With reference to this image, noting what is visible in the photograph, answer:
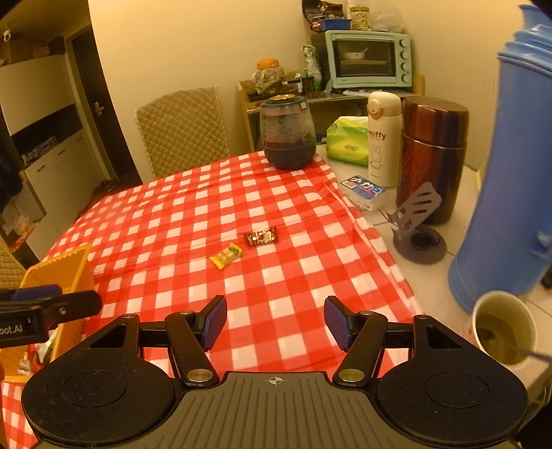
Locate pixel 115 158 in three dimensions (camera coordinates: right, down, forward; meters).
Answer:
(-2.124, -1.058, 2.832)

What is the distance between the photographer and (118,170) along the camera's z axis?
9.632ft

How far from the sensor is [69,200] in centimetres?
205.8

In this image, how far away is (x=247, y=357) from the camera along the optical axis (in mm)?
269

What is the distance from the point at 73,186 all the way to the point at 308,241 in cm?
289.9

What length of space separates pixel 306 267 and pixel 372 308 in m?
0.111

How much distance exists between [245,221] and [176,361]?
0.405m

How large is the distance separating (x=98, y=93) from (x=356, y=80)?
3.051 metres

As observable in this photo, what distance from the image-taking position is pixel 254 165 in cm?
64.3

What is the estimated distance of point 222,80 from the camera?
1.200 metres

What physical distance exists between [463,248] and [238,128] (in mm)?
1362

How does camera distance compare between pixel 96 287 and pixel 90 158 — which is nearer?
pixel 96 287

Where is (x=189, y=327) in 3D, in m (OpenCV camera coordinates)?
(-0.030, 0.031, 0.083)

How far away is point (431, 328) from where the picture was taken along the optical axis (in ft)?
0.246

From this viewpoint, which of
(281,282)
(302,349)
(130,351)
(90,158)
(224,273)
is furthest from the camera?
(90,158)

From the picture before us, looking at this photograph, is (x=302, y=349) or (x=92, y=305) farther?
(x=302, y=349)

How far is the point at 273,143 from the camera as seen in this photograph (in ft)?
1.814

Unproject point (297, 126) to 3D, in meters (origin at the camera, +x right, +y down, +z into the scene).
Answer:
(0.049, -0.242, 0.522)

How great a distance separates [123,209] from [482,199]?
2.456 ft

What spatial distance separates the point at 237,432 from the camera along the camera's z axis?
1.53 inches

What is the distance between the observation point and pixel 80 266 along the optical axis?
343mm

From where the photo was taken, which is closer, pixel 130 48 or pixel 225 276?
pixel 225 276

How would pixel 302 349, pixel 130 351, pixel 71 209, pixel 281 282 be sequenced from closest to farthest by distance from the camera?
pixel 130 351 < pixel 302 349 < pixel 281 282 < pixel 71 209
